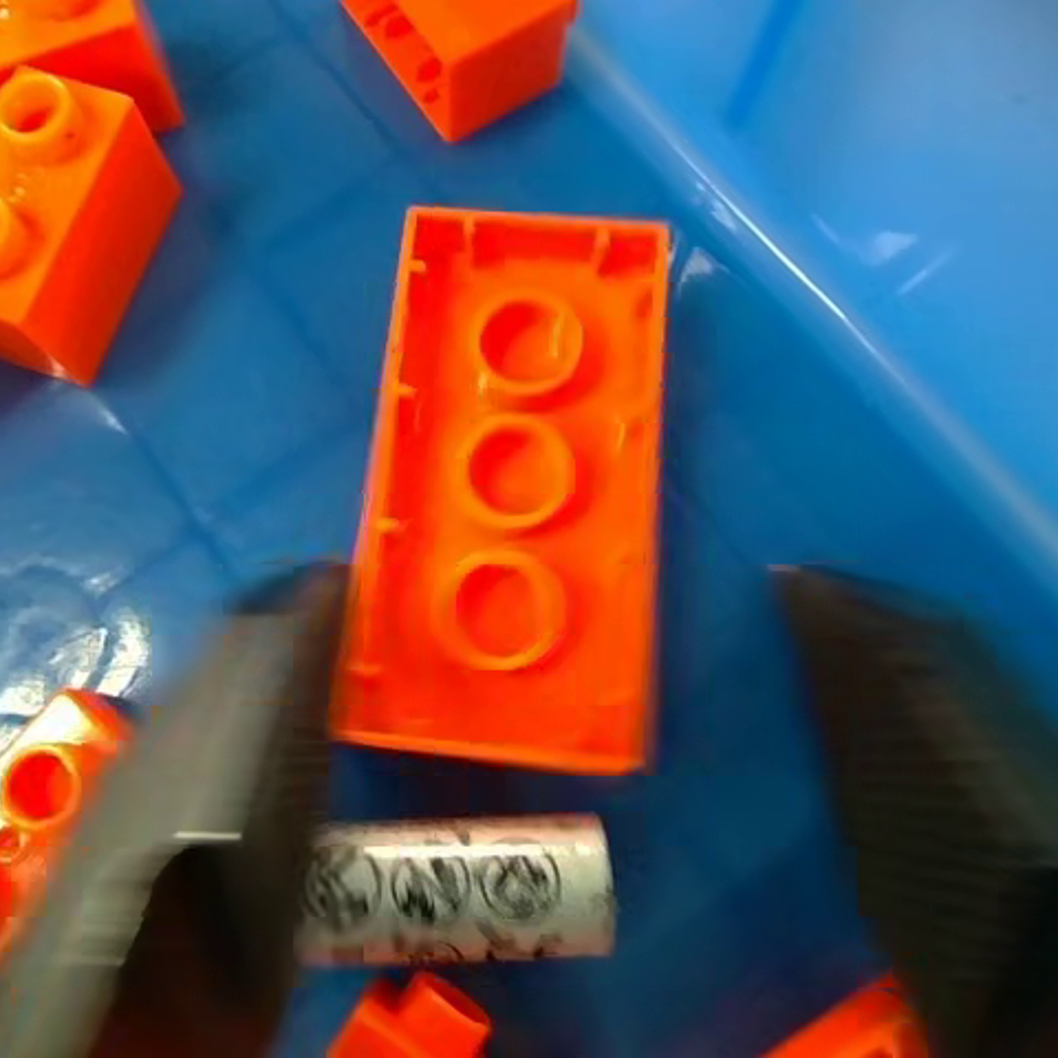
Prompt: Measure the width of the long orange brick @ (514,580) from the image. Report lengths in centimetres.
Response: 3.2 cm

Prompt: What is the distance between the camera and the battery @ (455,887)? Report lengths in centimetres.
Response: 8.9 cm

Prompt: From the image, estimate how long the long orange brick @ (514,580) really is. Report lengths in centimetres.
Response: 6.4 cm

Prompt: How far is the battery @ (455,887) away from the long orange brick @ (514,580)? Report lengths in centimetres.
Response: 3.2 cm

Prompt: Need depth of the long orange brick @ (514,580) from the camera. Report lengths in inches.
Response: 3.8 in

